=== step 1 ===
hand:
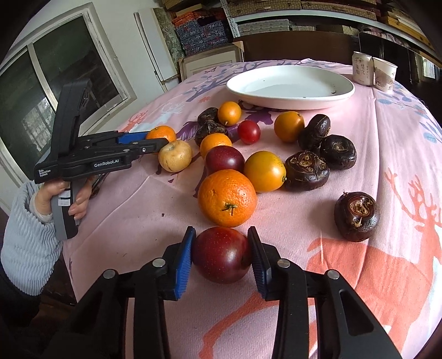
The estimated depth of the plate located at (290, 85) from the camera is 12 inches.
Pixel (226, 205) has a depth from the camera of 4 inches.
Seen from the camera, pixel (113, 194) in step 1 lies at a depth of 9 inches.
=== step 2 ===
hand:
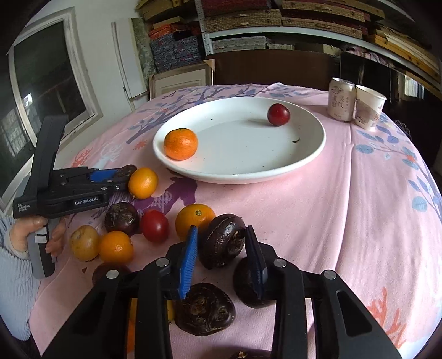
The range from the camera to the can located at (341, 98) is 10 inches.
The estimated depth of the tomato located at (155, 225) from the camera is 6 inches.
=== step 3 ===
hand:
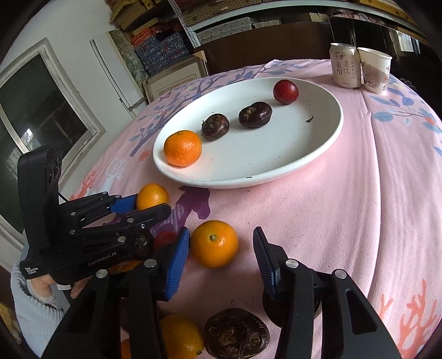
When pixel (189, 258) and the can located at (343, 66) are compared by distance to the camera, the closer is pixel (189, 258).
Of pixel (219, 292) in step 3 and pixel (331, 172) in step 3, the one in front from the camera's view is pixel (219, 292) in step 3.
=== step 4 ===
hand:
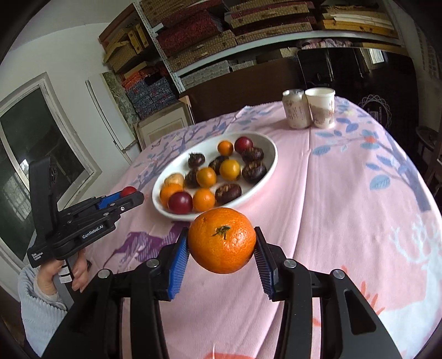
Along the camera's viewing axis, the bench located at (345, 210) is 7 inches out.
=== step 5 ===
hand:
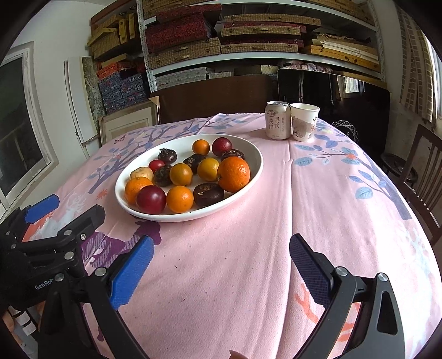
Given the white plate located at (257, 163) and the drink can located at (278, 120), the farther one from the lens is the drink can.
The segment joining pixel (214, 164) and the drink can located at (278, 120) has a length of 8 inches.
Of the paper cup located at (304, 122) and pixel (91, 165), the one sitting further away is pixel (91, 165).
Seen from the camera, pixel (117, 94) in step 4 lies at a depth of 49 inches.
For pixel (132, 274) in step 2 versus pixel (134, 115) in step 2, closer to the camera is pixel (132, 274) in step 2.
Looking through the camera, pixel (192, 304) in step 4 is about 7 inches away.
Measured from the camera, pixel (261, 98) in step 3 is 10 inches away.
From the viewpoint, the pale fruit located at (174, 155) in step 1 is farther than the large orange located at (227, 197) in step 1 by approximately 3 inches.
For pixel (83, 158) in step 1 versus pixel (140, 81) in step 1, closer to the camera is pixel (83, 158) in step 1.
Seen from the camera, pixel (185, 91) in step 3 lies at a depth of 19 inches.
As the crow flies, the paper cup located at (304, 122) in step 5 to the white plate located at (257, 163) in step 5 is 7 inches.
